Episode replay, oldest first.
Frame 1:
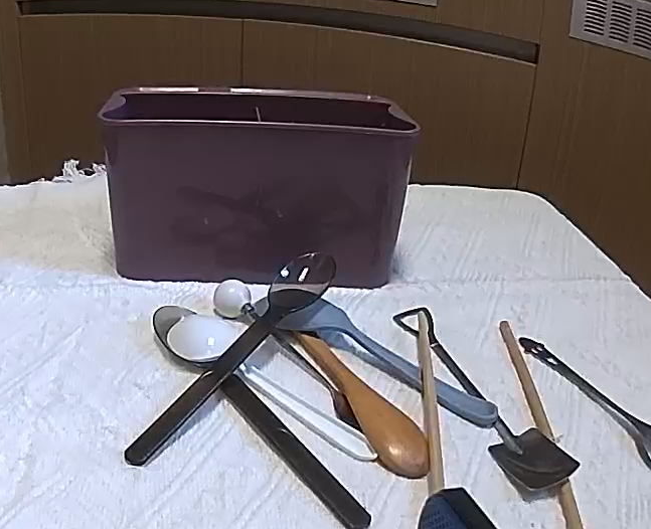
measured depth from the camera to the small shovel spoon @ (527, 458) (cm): 28.1
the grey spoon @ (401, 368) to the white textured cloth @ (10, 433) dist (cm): 19.9
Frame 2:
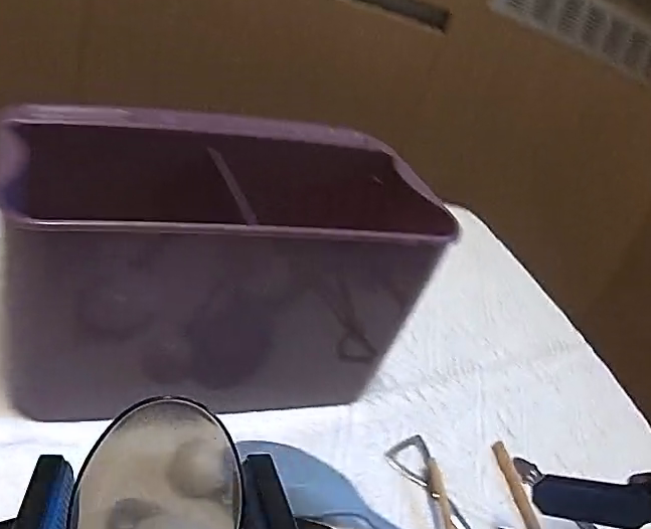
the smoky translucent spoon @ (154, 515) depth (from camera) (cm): 10.2
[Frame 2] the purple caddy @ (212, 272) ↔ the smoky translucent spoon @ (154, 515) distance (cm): 12.5
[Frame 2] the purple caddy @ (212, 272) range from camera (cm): 21.9
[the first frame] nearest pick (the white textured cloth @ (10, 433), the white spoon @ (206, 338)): white textured cloth
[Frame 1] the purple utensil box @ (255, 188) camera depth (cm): 36.1
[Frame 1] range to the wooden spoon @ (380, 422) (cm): 28.3
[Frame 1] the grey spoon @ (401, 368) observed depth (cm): 32.5
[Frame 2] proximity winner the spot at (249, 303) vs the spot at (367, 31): spot at (249, 303)
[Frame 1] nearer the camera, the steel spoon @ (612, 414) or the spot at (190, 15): steel spoon @ (612, 414)
